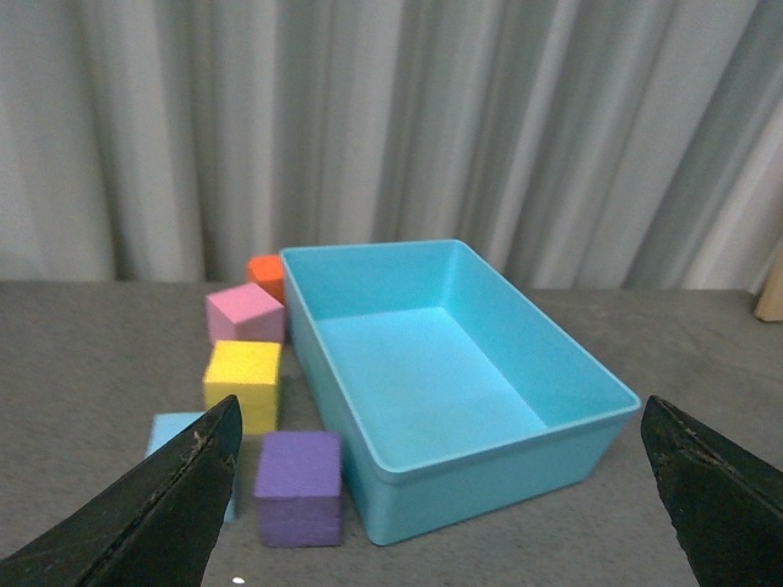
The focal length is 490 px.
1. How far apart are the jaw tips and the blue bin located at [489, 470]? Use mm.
268
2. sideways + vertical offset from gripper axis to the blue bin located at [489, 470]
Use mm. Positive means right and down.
[61, 206]
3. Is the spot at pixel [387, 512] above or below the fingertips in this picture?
below
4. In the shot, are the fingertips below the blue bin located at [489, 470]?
no
